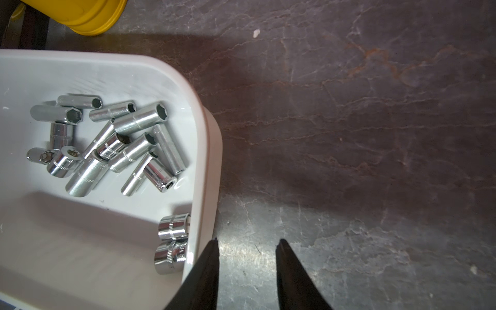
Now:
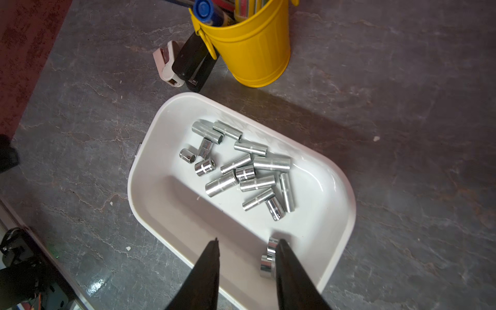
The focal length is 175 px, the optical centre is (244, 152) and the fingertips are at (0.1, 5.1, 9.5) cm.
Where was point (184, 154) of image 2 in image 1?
[35, 155]
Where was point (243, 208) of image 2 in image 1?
[123, 194]
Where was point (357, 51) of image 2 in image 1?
out of view
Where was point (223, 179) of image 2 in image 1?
[84, 167]
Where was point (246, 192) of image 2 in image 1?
[123, 171]
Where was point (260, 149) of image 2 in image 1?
[120, 107]
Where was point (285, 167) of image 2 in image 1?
[152, 116]
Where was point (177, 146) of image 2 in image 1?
[28, 149]
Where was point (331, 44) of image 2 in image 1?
out of view
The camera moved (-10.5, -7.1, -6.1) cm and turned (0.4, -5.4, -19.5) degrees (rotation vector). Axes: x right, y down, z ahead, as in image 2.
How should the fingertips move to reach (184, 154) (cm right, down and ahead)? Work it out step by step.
Same point in image 1: (35, 155)
Lens distortion: small
Without the rotation = (35, 155) rotated by (-0.4, 5.4, 19.5) degrees = (80, 95)
Parallax in x = 80 - 184 = -104 px
Pixels from centre = 80 - 244 = -164 px
Depth = (focal length * move right - pixels from centre * move ahead) / parallax = (175 * (-10.5) - (-164) * (-6.1)) / (-104) = (-1837.5 - 1000.4) / (-104) = -2837.9 / (-104) = 27.3 cm
Right of the camera: about -9.5 cm
Down from the camera: about 0.2 cm
Offset = (right, down, depth) - fingertips = (-9.5, 0.2, 27.3) - (0.1, 5.1, 9.5) = (-9.6, -4.9, 17.8) cm
Between the fingers? no
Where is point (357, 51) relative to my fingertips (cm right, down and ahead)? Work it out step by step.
Same point in image 1: out of view, so can't triangulate
Depth by eye: about 23.0 cm
Right of the camera: about 14.9 cm
Down from the camera: about -12.5 cm
Offset = (right, down, depth) - fingertips = (14.9, -12.5, 23.0) - (0.1, 5.1, 9.5) = (14.8, -17.6, 13.5) cm
Between the fingers? no
